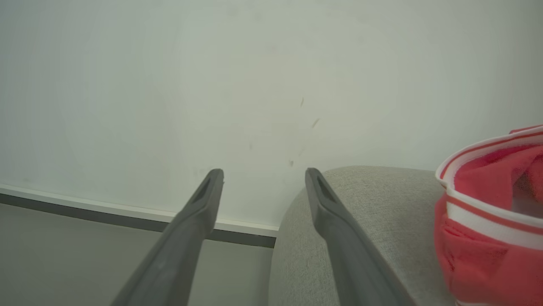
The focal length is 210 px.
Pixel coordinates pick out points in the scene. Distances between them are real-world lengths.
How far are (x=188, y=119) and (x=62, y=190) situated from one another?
1.350 ft

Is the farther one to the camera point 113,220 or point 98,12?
point 113,220

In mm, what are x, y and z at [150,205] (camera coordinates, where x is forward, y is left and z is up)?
(501, 299, -88)

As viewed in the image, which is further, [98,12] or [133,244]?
[133,244]

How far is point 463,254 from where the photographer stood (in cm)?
9.9

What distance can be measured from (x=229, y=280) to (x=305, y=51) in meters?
0.478

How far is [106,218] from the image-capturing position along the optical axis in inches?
20.77

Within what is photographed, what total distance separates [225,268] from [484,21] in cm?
66.3

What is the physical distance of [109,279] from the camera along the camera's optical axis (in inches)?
16.10

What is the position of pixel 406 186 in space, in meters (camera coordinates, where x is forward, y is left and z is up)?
(0.217, -0.144, -0.018)

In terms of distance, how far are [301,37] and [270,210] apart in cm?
35.1

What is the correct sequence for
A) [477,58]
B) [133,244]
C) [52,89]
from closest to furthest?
[477,58] → [52,89] → [133,244]

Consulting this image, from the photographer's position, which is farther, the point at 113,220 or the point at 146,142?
the point at 113,220

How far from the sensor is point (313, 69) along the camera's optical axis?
1.148 feet

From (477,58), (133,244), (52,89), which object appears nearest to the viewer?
(477,58)

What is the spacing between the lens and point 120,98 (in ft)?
1.286

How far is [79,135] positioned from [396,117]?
65.2 centimetres

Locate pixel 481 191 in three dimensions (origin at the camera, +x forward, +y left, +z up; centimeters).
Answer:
(13.0, -13.9, -1.5)

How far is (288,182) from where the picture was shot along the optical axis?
449mm

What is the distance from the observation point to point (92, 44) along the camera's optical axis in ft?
1.151

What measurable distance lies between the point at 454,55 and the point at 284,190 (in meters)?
0.385

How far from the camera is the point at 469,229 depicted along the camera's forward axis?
10.3 cm

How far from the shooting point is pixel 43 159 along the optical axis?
1.521ft
